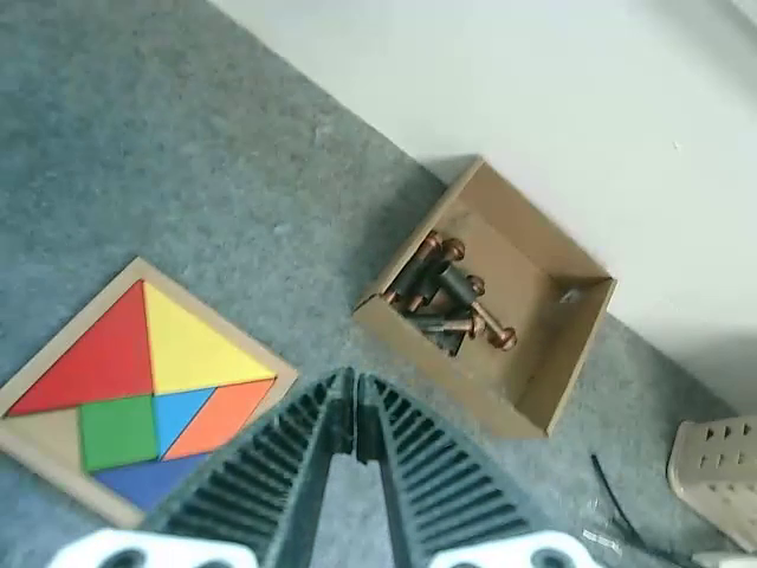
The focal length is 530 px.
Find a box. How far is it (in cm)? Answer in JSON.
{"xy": [548, 290], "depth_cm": 46.9}
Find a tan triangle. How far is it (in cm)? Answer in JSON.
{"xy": [51, 431], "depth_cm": 27.8}
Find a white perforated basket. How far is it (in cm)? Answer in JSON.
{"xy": [713, 458], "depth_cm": 43.1}
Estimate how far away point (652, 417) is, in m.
0.47
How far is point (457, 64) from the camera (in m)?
0.38
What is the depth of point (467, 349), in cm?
41.2
